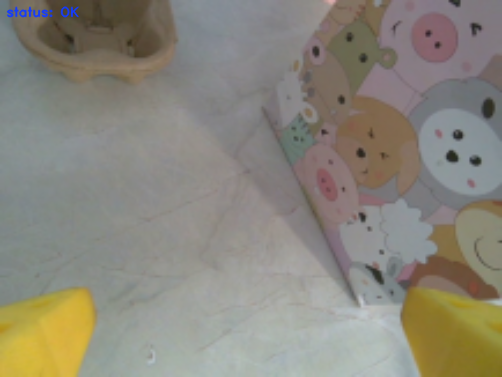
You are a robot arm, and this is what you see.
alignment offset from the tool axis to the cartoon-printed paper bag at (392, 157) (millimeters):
right by 91, up by 6
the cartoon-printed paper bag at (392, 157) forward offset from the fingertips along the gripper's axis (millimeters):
114
